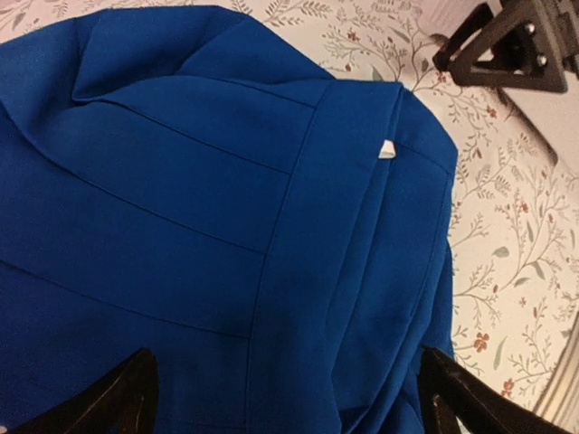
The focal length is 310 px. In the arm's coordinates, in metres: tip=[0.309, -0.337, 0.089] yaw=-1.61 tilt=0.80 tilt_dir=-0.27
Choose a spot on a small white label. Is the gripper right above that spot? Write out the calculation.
Small white label: pixel (387, 150)
Going straight down, the gripper lands at: (264, 351)
Error right in the picture ≈ 0.065 m
Error up in the picture ≈ 0.107 m
Picture right, in the arm's axes = (cos(yaw), sin(yaw)) = (cos(-1.61), sin(-1.61)) = (-0.039, -0.999)
Picture up, in the arm's axes = (-sin(yaw), cos(yaw)) = (0.999, -0.039)
Move = error right · picture right + error up · picture up = 0.065 · (-0.039, -0.999) + 0.107 · (0.999, -0.039) = (0.104, -0.069) m
New position = tip + move = (0.309, -0.337) + (0.104, -0.069) = (0.413, -0.406) m
Distance to move = √(0.104² + (-0.069)²) = 0.125 m
Lined up (within 0.02 m)? 0.125 ≥ 0.02, so no
